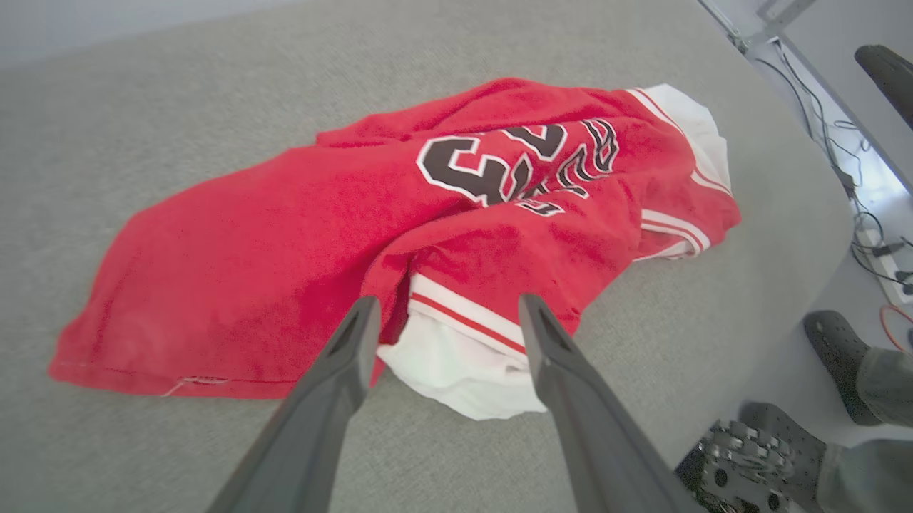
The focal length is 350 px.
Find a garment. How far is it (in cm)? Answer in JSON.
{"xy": [489, 194], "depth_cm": 20.2}
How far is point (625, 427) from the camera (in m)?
0.063
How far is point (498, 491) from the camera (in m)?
0.208
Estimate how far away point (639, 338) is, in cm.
26.8
